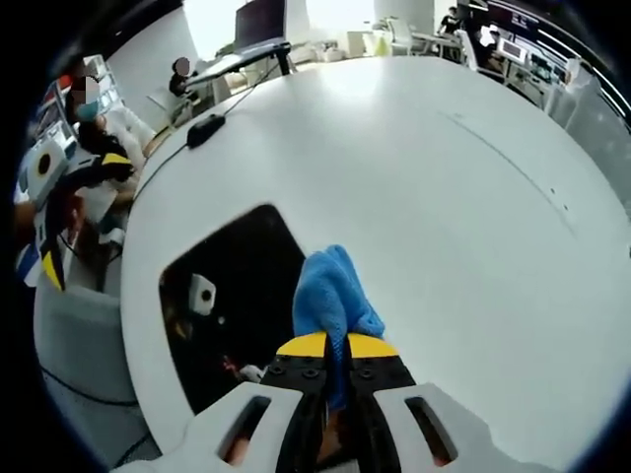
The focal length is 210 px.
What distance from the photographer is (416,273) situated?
14.7 cm

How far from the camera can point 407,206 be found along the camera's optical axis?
0.178 m

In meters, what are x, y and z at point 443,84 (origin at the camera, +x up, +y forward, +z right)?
(0.388, 0.344, 0.286)

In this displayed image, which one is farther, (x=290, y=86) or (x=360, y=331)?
(x=290, y=86)

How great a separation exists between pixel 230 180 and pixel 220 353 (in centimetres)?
19.9

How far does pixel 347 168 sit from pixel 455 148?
151 millimetres

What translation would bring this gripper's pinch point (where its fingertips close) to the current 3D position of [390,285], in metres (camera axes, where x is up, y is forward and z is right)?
(0.023, 0.018, 0.035)

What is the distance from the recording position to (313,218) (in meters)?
0.185

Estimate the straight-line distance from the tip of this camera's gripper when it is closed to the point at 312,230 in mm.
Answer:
86

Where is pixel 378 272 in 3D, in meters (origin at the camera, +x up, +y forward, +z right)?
(-0.024, 0.152, 0.038)

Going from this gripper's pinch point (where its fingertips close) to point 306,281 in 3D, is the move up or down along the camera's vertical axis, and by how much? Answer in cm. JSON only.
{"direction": "up", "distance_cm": 3.0}

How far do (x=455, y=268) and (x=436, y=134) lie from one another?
196 millimetres

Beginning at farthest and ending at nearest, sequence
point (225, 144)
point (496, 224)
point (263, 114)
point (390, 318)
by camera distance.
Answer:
point (263, 114), point (225, 144), point (496, 224), point (390, 318)

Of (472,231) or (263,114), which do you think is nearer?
(472,231)

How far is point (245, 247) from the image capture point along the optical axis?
0.576 feet

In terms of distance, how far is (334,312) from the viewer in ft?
0.377

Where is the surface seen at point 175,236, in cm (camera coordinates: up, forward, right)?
(0.6, 20.5, -18.4)

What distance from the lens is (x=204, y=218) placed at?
0.688ft

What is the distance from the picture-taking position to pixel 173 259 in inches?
7.24

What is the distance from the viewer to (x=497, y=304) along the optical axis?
0.397 ft

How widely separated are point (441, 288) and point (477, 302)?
35 millimetres

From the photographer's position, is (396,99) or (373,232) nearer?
(373,232)

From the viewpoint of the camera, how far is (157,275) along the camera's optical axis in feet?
0.597

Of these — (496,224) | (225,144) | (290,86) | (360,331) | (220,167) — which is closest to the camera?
(360,331)

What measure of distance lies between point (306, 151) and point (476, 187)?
20.4 cm

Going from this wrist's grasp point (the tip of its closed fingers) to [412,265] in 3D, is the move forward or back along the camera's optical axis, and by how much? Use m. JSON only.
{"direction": "forward", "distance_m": 0.023}

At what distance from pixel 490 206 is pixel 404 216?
10.2 centimetres
